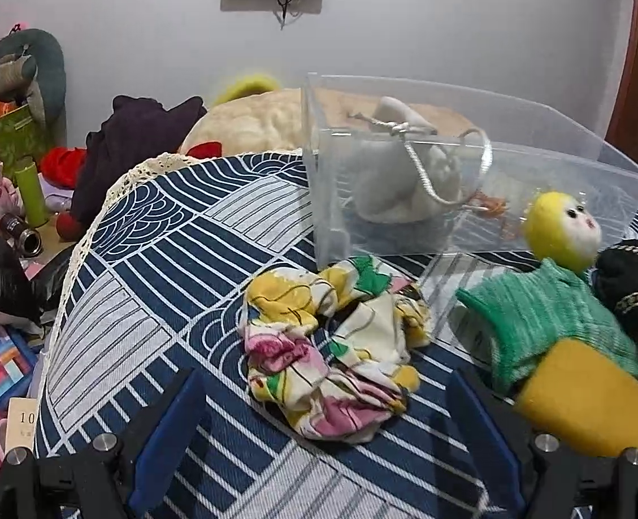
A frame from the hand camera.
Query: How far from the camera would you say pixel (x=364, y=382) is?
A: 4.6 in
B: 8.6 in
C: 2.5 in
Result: A
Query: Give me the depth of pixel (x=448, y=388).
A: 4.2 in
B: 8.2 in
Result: A
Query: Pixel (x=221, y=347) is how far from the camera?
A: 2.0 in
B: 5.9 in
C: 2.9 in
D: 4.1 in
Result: B
